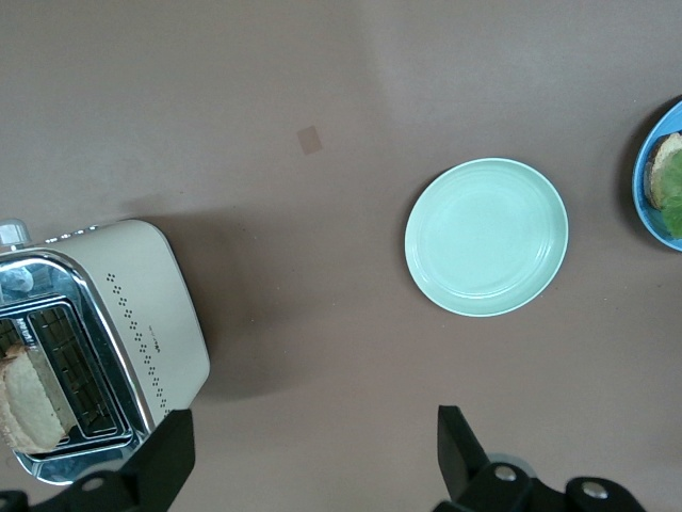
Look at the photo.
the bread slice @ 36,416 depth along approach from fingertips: 20.8cm
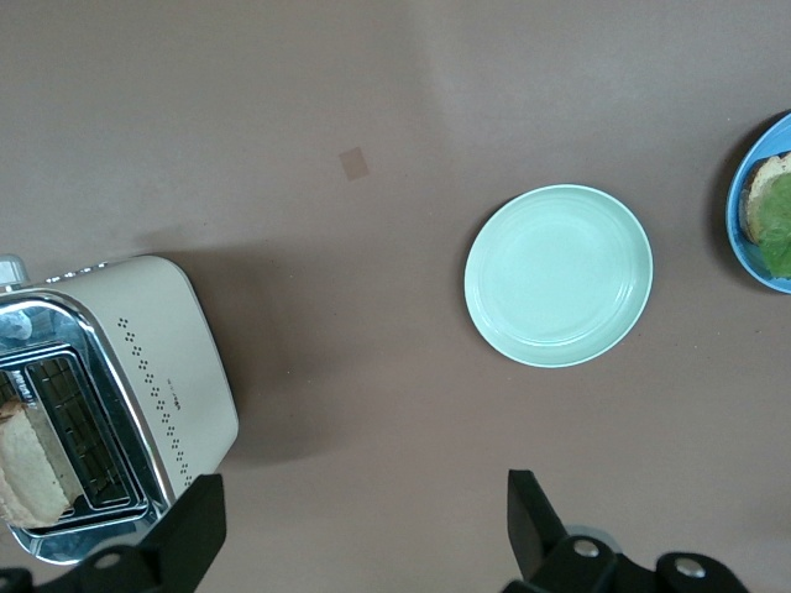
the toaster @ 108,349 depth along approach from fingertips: 21.3cm
